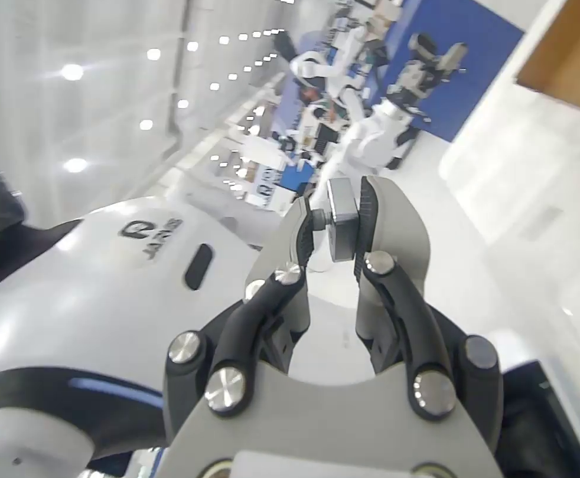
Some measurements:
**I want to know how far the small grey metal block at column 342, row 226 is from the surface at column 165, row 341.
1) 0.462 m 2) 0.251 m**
2

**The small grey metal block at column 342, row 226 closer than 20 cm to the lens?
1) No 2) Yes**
2

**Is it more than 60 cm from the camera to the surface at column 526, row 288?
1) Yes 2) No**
2

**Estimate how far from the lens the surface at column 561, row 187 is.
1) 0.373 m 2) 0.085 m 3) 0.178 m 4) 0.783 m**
1

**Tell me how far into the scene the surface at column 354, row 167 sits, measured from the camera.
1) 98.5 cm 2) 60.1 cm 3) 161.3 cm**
2

